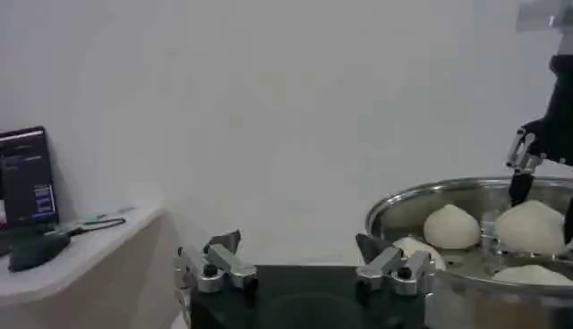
Q1. How far is the spot at (48, 229) from me, looking through this camera? Round it. Tell me briefly.
A1. The depth of the spot at (48, 229) is 0.73 m.

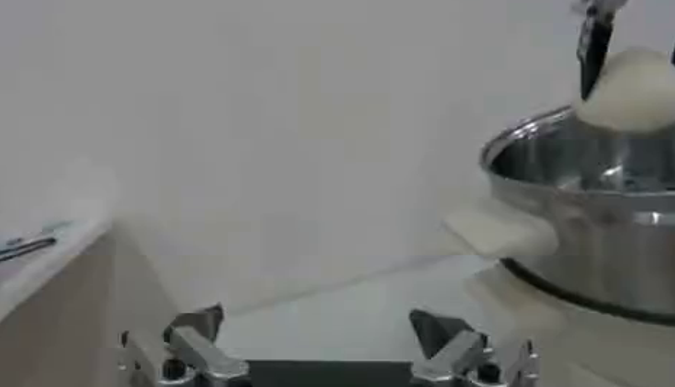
Q2. How far is the spot at (144, 287) from me, looking through this camera? Round it. Tell me briefly.
A2. The depth of the spot at (144, 287) is 0.76 m.

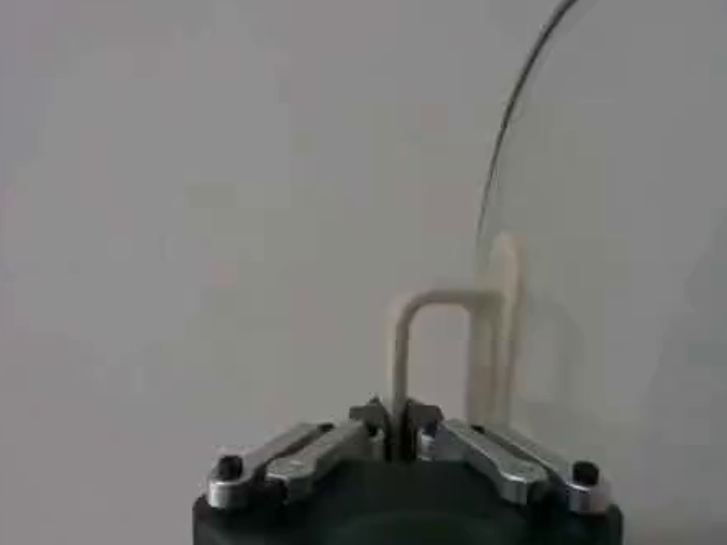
Q3. How far is the spot at (297, 335) from me, looking through this camera? Round it. Tell me briefly.
A3. The depth of the spot at (297, 335) is 0.65 m.

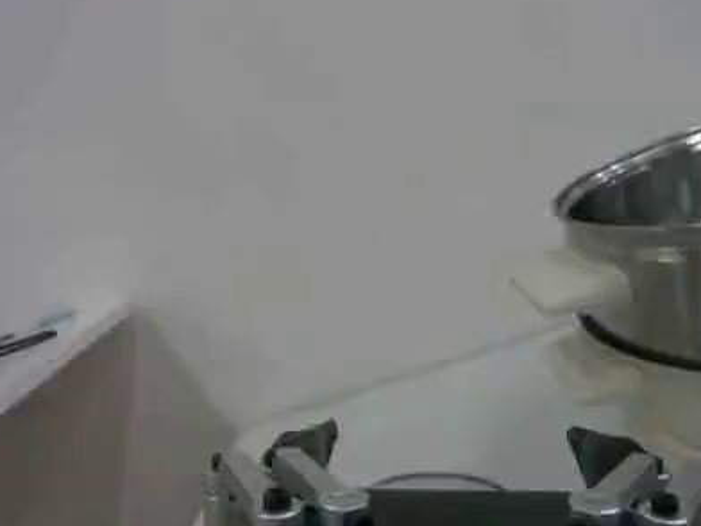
Q4. How far is the spot at (573, 45) from me, looking through this camera? Round it. Tell me briefly.
A4. The depth of the spot at (573, 45) is 0.64 m.

